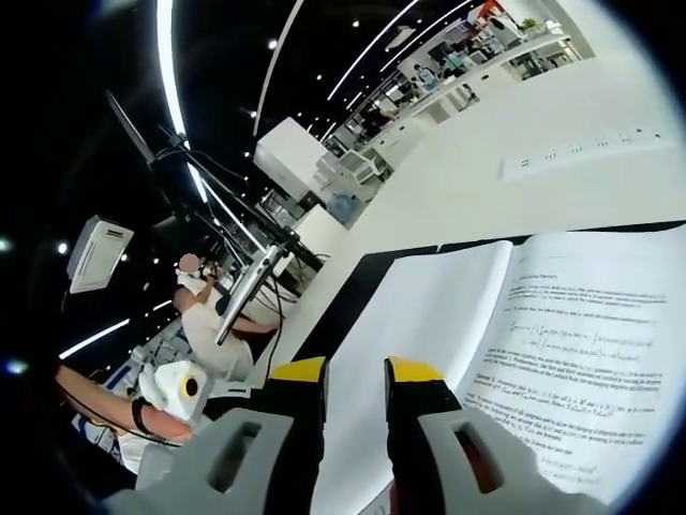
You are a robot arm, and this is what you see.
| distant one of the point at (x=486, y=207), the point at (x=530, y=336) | the point at (x=486, y=207) |
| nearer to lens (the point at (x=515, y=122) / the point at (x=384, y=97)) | the point at (x=515, y=122) |
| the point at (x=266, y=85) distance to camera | 2.5m |
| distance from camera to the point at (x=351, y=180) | 3.5m |
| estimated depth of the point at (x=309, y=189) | 4.2m |
